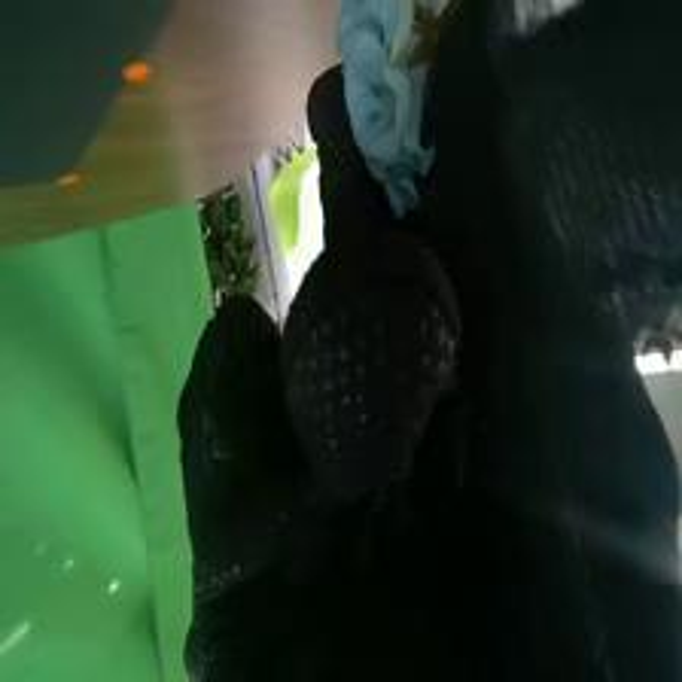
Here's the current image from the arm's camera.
**Question:** depth of pixel x=172, y=473
Measure in centimeters.
**Answer:** 93.0

